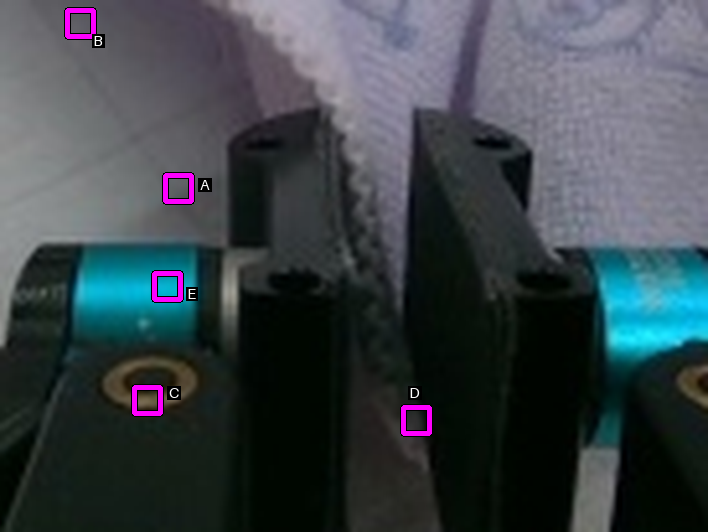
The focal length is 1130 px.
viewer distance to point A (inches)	5
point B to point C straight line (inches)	3
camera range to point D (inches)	4
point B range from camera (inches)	5
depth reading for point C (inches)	3
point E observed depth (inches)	3
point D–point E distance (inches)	1
